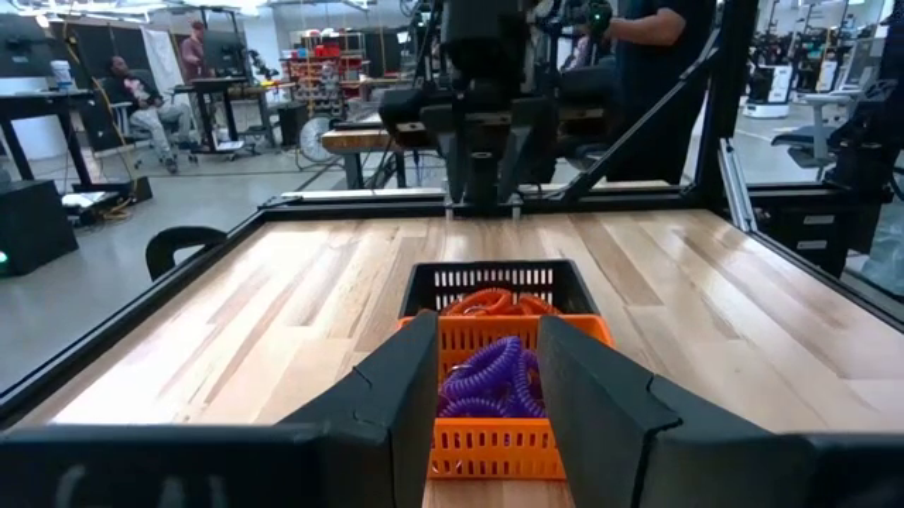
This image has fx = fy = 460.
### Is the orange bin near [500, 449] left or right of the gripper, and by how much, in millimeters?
right by 16 millimeters

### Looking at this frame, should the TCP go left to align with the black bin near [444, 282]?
yes

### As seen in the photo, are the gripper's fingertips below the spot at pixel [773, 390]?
no

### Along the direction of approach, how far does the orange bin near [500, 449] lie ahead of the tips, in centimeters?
approximately 11.7 centimeters

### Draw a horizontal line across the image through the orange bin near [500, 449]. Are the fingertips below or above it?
above

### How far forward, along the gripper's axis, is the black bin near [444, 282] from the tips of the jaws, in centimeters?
approximately 33.1 centimeters

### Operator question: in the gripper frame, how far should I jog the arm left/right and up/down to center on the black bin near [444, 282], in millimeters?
left by 23 millimeters / down by 126 millimeters

